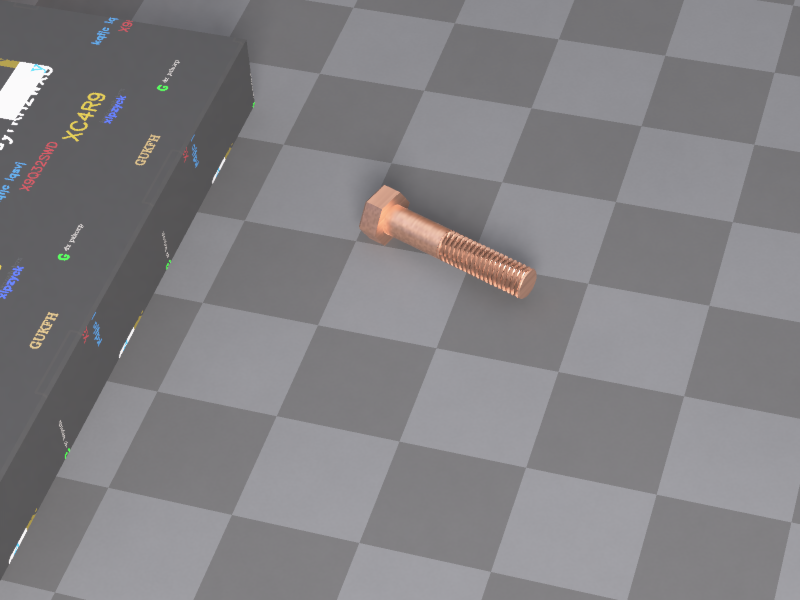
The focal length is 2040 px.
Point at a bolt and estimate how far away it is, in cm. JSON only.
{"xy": [442, 243], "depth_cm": 49.1}
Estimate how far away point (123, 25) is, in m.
0.532
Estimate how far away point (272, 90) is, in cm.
54.7
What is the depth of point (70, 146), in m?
0.500
